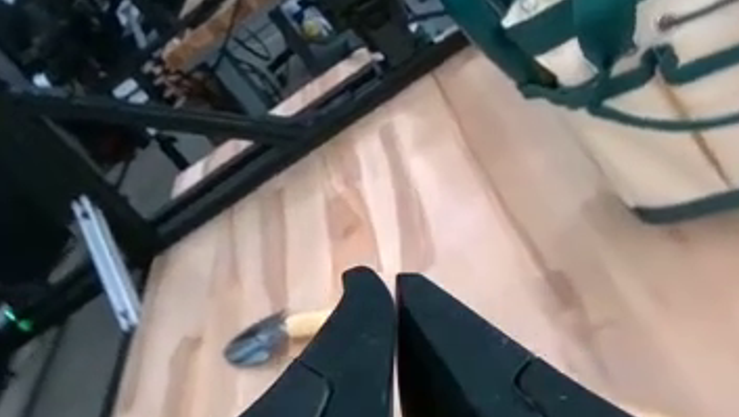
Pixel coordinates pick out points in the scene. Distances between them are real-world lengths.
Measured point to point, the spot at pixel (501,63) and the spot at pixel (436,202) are 18.8 centimeters apart.
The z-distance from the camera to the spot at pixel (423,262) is 47.6 centimeters.
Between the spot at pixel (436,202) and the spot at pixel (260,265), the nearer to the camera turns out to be the spot at pixel (436,202).
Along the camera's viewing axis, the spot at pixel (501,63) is 34.6 centimeters out.
